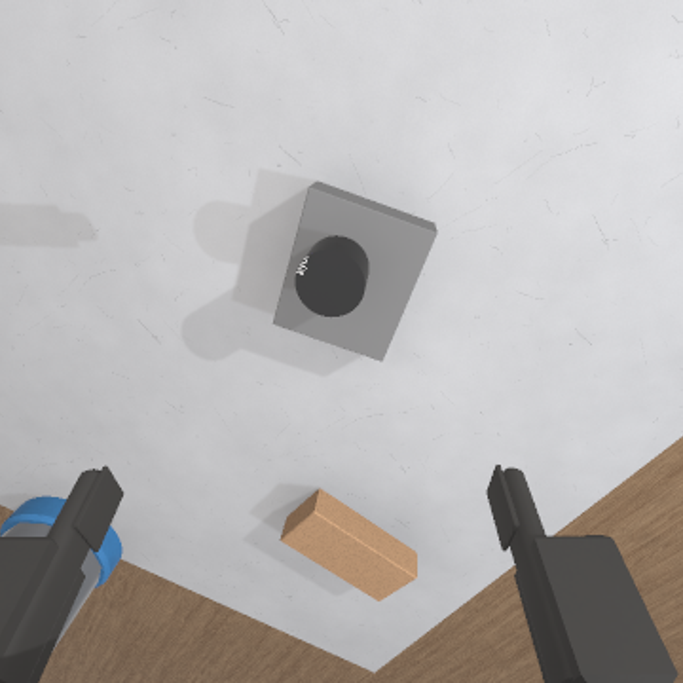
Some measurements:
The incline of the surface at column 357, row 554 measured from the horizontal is 1°.
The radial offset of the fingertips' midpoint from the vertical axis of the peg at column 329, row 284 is 20 mm.
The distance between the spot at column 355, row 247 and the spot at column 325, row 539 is 202 mm.
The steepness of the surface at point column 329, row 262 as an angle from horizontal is 0°.
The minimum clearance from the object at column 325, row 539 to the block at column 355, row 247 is 121 mm.
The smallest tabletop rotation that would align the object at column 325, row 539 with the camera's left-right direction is 38°.
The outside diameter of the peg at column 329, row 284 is 30 mm.
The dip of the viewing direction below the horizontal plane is 62°.
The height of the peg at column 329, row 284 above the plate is 24 mm.
